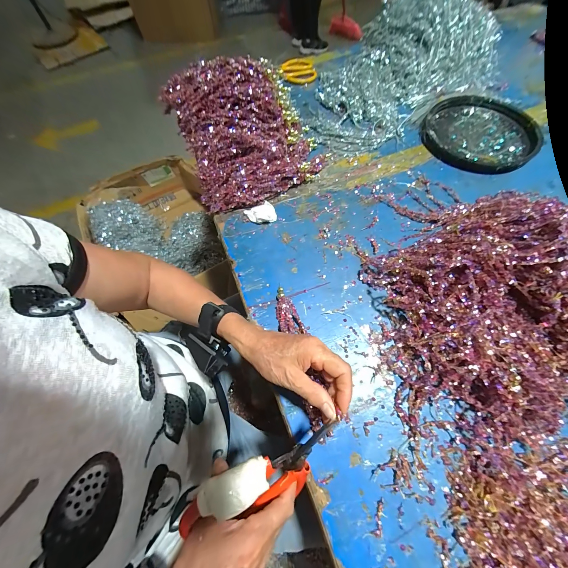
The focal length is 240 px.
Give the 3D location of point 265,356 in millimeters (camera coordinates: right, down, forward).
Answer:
(-19, 76, 252)

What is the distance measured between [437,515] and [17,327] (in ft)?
1.40

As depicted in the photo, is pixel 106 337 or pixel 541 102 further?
pixel 541 102

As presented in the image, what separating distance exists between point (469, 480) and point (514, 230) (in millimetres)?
302

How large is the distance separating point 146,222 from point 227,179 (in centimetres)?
97.1

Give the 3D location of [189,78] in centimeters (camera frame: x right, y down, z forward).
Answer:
(-15.2, -32.9, 38.2)

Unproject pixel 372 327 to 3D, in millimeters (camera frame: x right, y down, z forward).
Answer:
(130, 64, 350)

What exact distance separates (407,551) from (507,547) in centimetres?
9.7

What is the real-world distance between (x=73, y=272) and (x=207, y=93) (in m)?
0.34

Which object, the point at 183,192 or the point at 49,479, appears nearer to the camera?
the point at 49,479

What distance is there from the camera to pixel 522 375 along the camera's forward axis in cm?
27.2

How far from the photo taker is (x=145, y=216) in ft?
3.90

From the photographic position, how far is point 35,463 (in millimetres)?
147

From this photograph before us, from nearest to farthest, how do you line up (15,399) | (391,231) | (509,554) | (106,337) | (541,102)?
1. (15,399)
2. (106,337)
3. (509,554)
4. (391,231)
5. (541,102)

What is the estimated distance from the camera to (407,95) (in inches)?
21.82

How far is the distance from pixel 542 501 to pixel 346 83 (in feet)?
2.49

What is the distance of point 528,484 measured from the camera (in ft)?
0.85

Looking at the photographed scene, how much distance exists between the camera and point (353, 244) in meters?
0.41

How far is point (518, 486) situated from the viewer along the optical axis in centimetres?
26.0

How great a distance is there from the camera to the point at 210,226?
1.24 metres

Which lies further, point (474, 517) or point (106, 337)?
point (474, 517)

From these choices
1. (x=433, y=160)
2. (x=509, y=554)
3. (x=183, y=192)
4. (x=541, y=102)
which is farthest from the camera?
(x=183, y=192)

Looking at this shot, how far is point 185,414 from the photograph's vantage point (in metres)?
0.29
